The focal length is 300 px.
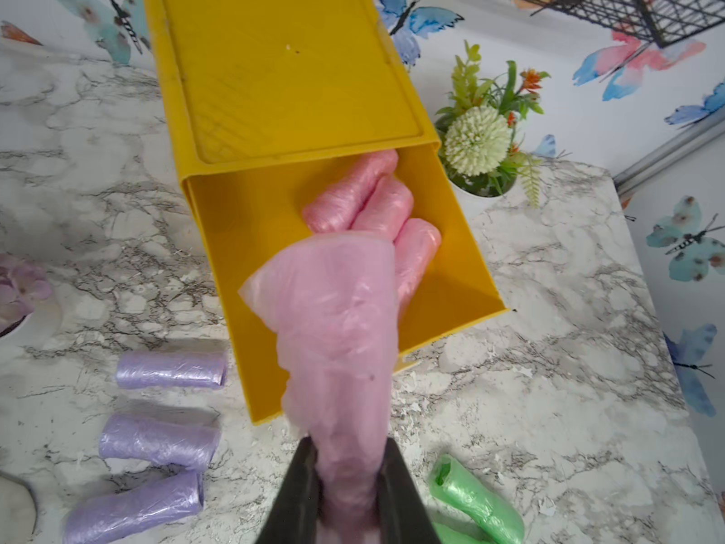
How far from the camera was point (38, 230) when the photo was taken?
32.9 centimetres

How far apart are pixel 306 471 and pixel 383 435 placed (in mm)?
21

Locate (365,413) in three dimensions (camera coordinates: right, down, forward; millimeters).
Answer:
(1, 33, 75)

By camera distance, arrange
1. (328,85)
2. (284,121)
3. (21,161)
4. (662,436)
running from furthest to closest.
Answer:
(662,436) > (21,161) > (328,85) > (284,121)

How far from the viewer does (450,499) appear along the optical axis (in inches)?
13.53

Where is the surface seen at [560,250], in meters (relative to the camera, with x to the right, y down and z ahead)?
(0.342, -0.034, 0.557)

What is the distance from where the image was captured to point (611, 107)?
0.538m

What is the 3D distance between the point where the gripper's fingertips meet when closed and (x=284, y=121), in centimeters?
18.7

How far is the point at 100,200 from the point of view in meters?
0.360

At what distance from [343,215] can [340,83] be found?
9.0 centimetres

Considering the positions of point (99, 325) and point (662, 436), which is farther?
point (662, 436)

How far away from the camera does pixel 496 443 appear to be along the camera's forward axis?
405mm

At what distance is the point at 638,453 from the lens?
0.462m

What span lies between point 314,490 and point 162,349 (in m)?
0.335

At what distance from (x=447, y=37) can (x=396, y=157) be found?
276 mm

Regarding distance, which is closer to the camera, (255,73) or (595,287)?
(255,73)

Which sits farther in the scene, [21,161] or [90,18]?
[90,18]

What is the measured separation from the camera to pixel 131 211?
0.367m

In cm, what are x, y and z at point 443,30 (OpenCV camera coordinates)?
(10.6, -30.3, 42.3)

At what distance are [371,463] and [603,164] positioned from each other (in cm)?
79.1

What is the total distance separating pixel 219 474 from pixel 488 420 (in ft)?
1.092

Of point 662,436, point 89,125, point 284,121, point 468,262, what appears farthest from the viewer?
point 662,436

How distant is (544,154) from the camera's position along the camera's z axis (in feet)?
2.066

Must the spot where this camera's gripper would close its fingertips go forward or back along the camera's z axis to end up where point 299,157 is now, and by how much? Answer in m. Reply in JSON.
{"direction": "forward", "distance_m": 0.099}

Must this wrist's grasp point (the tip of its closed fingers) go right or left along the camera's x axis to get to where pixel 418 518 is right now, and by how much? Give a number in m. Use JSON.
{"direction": "right", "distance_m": 0.018}

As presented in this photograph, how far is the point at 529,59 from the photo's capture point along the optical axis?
0.464 meters

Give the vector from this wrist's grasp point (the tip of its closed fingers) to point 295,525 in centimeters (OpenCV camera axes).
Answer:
(-0.7, -0.6, -3.6)
